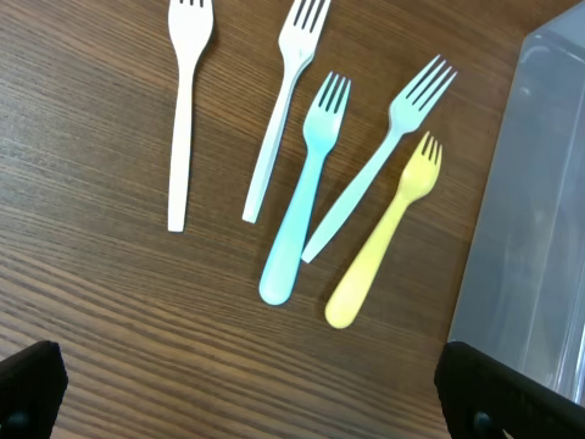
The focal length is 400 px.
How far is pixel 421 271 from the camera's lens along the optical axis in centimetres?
30.1

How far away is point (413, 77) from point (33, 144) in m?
0.269

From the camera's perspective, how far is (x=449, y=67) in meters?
0.321

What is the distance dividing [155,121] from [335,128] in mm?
121

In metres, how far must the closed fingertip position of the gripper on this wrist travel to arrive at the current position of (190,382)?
0.168

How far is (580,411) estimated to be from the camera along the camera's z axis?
0.066 m

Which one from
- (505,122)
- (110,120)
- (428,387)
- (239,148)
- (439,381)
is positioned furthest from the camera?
(505,122)

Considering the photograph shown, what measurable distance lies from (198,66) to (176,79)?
1.8 centimetres

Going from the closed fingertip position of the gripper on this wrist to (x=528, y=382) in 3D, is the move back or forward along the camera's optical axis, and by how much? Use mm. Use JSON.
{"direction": "back", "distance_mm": 20}

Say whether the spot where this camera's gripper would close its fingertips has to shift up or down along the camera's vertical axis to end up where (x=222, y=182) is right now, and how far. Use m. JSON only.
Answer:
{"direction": "up", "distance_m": 0.058}

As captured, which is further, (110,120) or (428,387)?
(428,387)

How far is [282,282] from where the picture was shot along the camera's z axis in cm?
25.4

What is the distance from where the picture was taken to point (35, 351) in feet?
0.263

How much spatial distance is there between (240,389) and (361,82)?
22.9 cm

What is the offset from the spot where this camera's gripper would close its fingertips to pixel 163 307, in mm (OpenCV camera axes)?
(-69, 20, 142)

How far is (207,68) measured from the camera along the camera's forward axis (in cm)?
25.6

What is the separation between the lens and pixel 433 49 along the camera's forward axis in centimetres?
32.0

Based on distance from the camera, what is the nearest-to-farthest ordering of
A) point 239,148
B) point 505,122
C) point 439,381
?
point 439,381
point 239,148
point 505,122

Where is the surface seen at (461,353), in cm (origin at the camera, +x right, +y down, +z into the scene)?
(3.7, 2.9, 9.0)

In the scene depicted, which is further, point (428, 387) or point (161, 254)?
point (428, 387)

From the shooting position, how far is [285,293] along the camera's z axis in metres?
0.256

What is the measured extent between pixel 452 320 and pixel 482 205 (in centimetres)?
9.2

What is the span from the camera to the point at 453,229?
314mm

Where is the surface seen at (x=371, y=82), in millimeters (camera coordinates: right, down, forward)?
(57, -101, 298)

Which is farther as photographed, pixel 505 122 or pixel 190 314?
pixel 505 122

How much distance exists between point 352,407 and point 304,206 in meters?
0.142

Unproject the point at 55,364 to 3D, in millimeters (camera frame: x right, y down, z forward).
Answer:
(-56, 34, 88)
